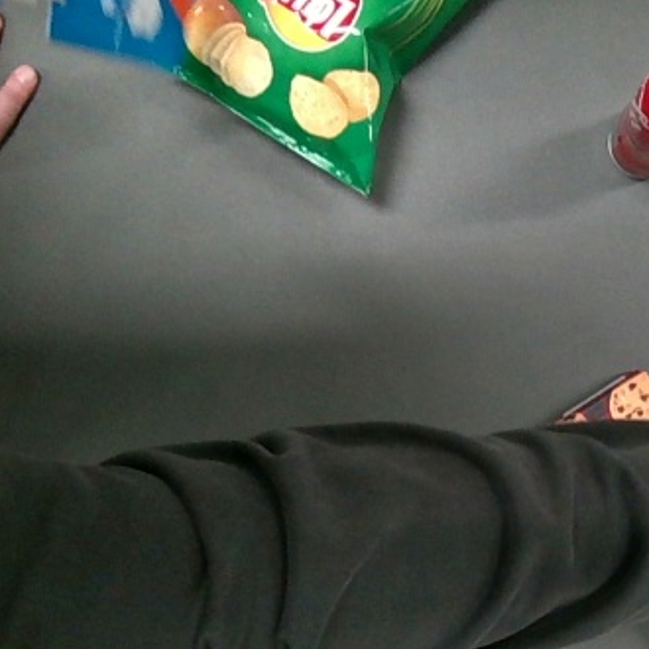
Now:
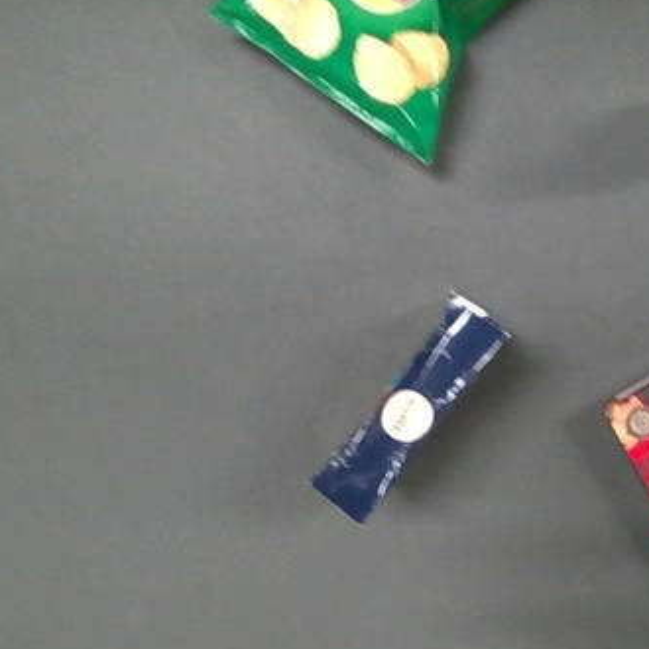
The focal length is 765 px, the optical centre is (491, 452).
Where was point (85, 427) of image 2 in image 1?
hidden
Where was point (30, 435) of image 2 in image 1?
hidden
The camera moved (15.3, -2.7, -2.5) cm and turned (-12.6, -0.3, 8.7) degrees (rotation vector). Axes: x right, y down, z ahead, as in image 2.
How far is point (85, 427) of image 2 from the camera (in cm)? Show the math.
In image 1: hidden, so can't triangulate
Depth by eye: about 58.2 cm
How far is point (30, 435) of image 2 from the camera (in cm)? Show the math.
In image 1: hidden, so can't triangulate
Depth by eye: about 58.3 cm
